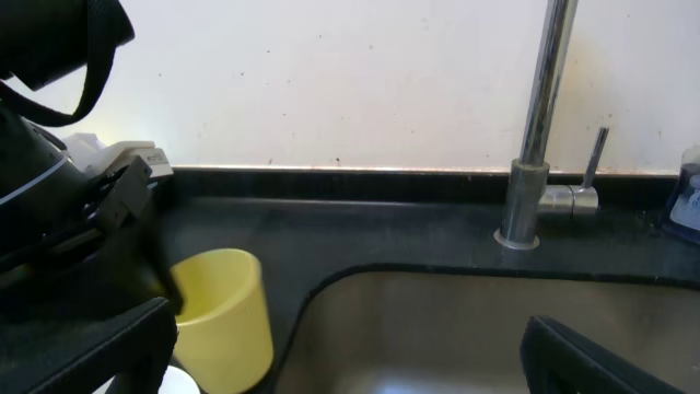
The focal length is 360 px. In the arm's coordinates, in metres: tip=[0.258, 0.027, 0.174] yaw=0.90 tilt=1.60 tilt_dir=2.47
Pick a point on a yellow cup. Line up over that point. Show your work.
Yellow cup: pixel (224, 338)
Where the gripper would land: below the picture
Error right in the picture ≈ -0.084 m
Error up in the picture ≈ 0.082 m
Picture right, in the arm's axes = (cos(yaw), sin(yaw)) = (cos(0.90), sin(0.90)) = (0.622, 0.783)
Picture up, in the arm's axes = (-sin(yaw), cos(yaw)) = (-0.783, 0.622)
Move = error right × picture right + error up × picture up = -0.084 × (0.622, 0.783) + 0.082 × (-0.783, 0.622) = (-0.116, -0.015) m
Goal = tip + move = (0.258, 0.027) + (-0.116, -0.015) = (0.142, 0.012) m
Length of the move = √((-0.116)² + (-0.015)²) = 0.117 m
Lined up before the move (within 0.02 m)? 0.117 ≥ 0.02, so no
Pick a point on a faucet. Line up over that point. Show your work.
Faucet: pixel (533, 198)
Where the gripper would land: below the picture
Error right in the picture ≈ 0.182 m
Error up in the picture ≈ 0.271 m
Picture right, in the arm's axes = (cos(yaw), sin(yaw)) = (cos(0.90), sin(0.90)) = (0.622, 0.783)
Picture up, in the arm's axes = (-sin(yaw), cos(yaw)) = (-0.783, 0.622)
Move = error right × picture right + error up × picture up = 0.182 × (0.622, 0.783) + 0.271 × (-0.783, 0.622) = (-0.099, 0.311) m
Goal = tip + move = (0.258, 0.027) + (-0.099, 0.311) = (0.159, 0.338) m
Length of the move = √((-0.099)² + 0.311²) = 0.326 m
Lined up before the move (within 0.02 m)? 0.326 ≥ 0.02, so no
